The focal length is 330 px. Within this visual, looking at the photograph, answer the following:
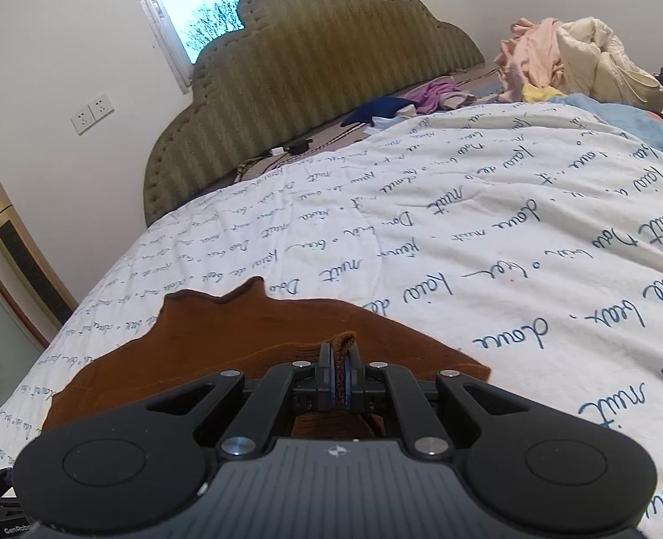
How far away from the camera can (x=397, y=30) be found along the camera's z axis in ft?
4.439

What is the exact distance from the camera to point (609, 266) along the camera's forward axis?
0.559 feet

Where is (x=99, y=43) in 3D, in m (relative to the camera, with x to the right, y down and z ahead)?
(-0.916, -0.890, 0.806)

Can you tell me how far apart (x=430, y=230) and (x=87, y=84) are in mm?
1355

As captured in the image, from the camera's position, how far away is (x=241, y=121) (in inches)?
46.28

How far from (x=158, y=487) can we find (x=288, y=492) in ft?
0.073

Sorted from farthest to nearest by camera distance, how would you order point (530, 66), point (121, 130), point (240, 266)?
point (121, 130) > point (530, 66) > point (240, 266)

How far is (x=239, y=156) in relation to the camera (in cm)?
121.9

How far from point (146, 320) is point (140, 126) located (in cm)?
101.2

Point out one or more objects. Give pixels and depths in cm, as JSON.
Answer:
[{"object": "sweater", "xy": [199, 330], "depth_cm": 30.6}]

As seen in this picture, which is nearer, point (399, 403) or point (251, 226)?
point (399, 403)

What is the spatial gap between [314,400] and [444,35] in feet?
6.931

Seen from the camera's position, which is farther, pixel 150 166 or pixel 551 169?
pixel 150 166

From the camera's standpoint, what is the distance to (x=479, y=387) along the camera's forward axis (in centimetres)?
7.9

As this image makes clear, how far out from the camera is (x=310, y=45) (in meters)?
1.190

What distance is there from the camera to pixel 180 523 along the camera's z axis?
0.034m

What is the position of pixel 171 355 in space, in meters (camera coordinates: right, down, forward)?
(-0.161, 0.086, 0.294)

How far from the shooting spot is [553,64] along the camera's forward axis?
58.5 cm
